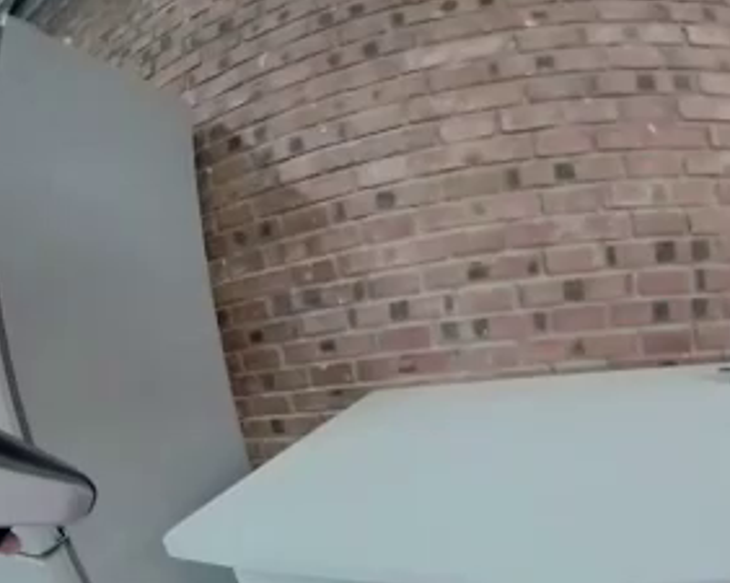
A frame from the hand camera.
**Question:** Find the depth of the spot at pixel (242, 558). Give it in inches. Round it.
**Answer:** The depth is 10 inches.

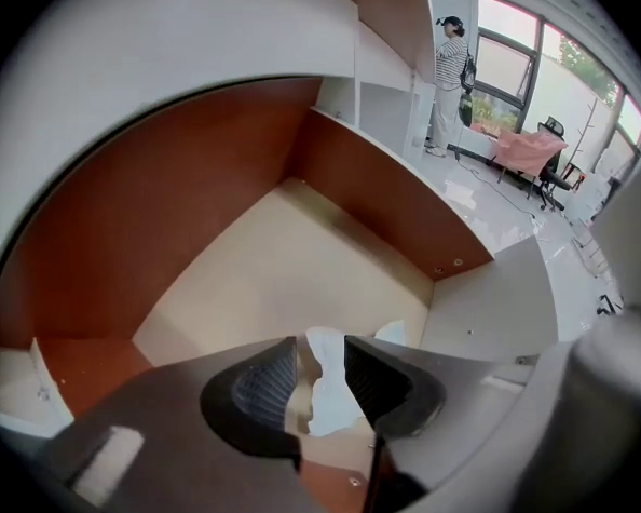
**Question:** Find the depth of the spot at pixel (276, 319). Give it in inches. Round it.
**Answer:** The depth is 6 inches.

